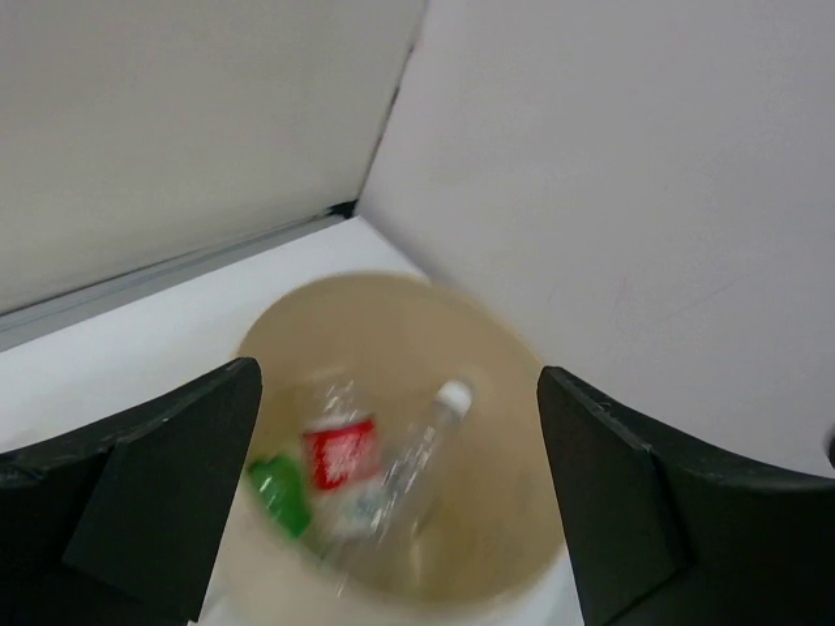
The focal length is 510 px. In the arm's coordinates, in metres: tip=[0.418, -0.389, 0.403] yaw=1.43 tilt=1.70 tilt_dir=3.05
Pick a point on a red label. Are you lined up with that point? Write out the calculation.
Red label: pixel (343, 455)
Going straight down, the gripper lands at: (295, 560)
Offset right in the image ≈ 0.037 m
Offset up in the image ≈ 0.123 m
Image right, in the arm's axes = (cos(yaw), sin(yaw)) = (cos(1.43), sin(1.43)) = (0.140, 0.990)
Image up, in the arm's axes = (-sin(yaw), cos(yaw)) = (-0.990, 0.140)
Move = offset right × image right + offset up × image up = 0.037 × (0.140, 0.990) + 0.123 × (-0.990, 0.140) = (-0.117, 0.054) m
Target = tip + move = (0.418, -0.389) + (-0.117, 0.054) = (0.301, -0.335) m
Length of the move = √((-0.117)² + 0.054²) = 0.129 m
Lined up (within 0.02 m)? 0.129 ≥ 0.02, so no
